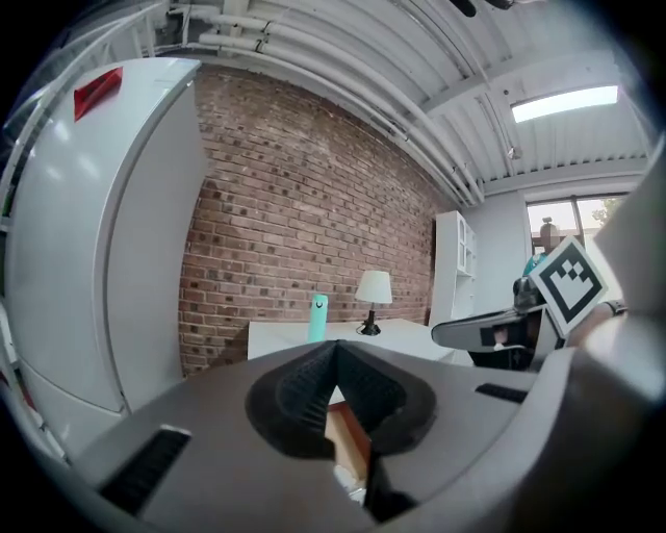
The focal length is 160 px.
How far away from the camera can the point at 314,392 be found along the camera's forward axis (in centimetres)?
8.1

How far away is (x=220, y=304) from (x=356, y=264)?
0.866m

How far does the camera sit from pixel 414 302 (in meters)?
1.475

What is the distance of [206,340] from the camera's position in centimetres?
62.9

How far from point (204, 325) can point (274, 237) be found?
0.587 m

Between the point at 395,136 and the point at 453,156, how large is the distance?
0.707 meters

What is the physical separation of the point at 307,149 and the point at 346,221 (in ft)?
1.816

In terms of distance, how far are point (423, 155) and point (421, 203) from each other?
0.555 m

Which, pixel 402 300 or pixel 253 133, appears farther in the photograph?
pixel 402 300

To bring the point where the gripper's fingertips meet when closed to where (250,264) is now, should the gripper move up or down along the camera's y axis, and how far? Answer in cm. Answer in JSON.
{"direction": "up", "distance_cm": 6.5}

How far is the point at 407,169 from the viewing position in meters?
1.444

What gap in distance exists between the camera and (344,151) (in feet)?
3.387

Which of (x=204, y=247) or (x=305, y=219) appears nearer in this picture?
(x=204, y=247)

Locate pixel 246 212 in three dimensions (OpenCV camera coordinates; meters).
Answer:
(-0.456, -0.284, 0.735)

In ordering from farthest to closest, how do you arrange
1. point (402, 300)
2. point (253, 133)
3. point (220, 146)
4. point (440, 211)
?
point (440, 211) → point (402, 300) → point (253, 133) → point (220, 146)

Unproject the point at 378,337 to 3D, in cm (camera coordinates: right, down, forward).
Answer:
(24.2, 38.2, 78.8)

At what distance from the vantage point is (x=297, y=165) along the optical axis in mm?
858

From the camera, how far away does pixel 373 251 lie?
1175 millimetres

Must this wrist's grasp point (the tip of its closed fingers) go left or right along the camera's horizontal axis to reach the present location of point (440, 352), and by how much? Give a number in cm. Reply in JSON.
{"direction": "right", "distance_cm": 50.5}

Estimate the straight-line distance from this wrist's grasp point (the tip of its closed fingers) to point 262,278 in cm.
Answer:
77.8

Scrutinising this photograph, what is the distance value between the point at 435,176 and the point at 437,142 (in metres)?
0.578

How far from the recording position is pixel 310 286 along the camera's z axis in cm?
92.6

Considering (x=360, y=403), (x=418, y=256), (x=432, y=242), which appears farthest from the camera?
(x=432, y=242)

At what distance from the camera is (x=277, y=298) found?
2.713 feet

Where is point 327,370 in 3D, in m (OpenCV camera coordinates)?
(-0.004, 0.069, 0.094)

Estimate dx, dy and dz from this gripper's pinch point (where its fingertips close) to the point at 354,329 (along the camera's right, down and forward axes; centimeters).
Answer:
(11.8, 32.3, 79.4)

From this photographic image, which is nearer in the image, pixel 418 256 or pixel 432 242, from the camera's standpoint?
pixel 418 256
